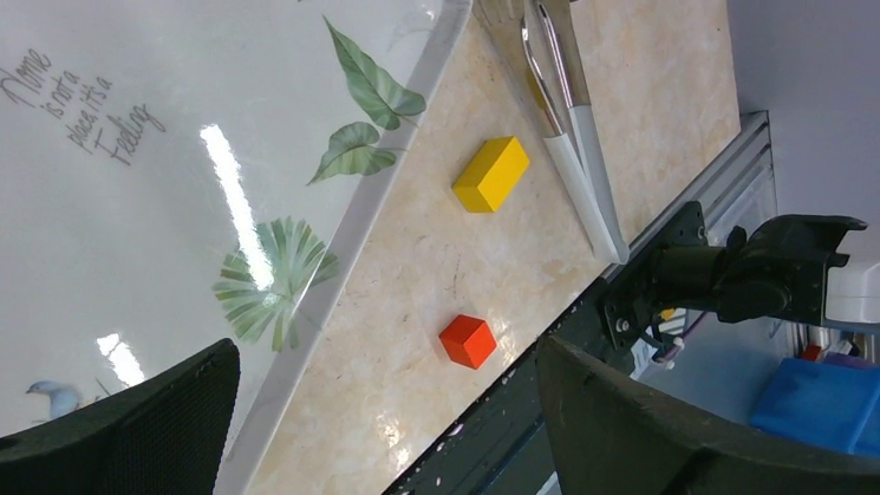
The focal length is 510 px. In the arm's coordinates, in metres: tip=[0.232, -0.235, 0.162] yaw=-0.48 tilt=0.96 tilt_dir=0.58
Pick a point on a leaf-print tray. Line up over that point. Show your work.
Leaf-print tray: at (141, 156)
Where the gripper would land: (231, 305)
Gap right in the picture: about -0.042 m
Gap up in the picture: about 0.070 m
Picture right, in the arm's axes = (cos(yaw), sin(yaw)) = (cos(-0.48), sin(-0.48)) = (0.887, -0.462)
Picture up, in the arm's axes = (-sin(yaw), cos(yaw)) = (0.462, 0.887)
Move = gap right * picture right + gap up * picture up = -0.042 * (0.887, -0.462) + 0.070 * (0.462, 0.887) = (-0.005, 0.081) m
Goal = tip + move = (0.232, -0.235) + (-0.005, 0.081) = (0.227, -0.154) m
Length of the move = sqrt((-0.005)^2 + 0.081^2) = 0.081 m
Already lined up (within 0.02 m)? 0.081 >= 0.02, so no
